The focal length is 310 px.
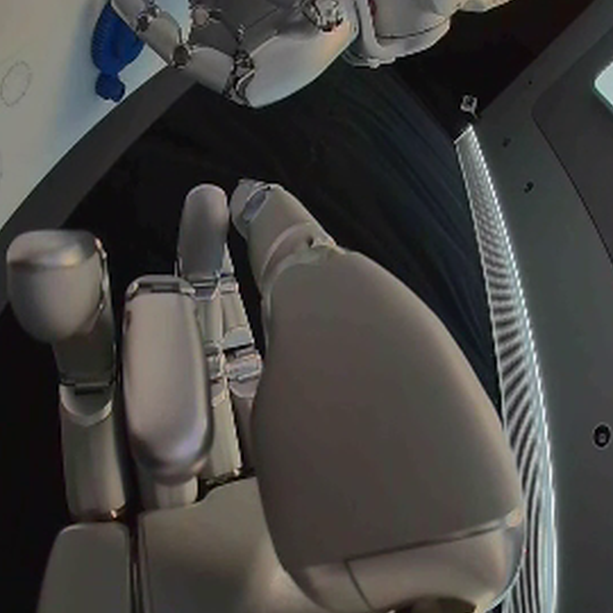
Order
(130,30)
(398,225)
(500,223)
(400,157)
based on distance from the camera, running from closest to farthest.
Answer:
(130,30) < (398,225) < (400,157) < (500,223)

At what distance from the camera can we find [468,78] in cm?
235.4

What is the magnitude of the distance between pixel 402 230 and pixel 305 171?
58.1cm

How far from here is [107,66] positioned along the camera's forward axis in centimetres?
18.2

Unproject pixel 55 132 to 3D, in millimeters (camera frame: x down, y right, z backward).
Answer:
(-110, -198, -176)

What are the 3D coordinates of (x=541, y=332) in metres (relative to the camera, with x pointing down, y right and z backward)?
(0.136, 1.427, -1.541)

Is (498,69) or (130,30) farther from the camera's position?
(498,69)

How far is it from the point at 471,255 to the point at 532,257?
437mm

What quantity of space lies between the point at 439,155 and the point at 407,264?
1.346 meters

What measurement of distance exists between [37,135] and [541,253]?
2.352 meters

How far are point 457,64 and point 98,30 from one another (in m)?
3.108

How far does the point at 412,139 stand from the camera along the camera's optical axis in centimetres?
190.3

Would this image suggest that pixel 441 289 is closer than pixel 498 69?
Yes

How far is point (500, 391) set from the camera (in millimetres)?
1627

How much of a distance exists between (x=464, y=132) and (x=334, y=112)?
2.063 meters

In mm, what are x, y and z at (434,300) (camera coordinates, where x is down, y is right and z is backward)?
(-19, 607, -1374)

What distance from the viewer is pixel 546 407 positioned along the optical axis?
137.4 centimetres

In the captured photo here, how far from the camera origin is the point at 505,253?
1936 mm

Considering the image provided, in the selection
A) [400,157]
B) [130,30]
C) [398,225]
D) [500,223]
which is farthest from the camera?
[500,223]

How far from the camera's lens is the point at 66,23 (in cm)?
12.5

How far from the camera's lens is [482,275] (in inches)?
78.30

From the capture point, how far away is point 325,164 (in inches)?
45.87
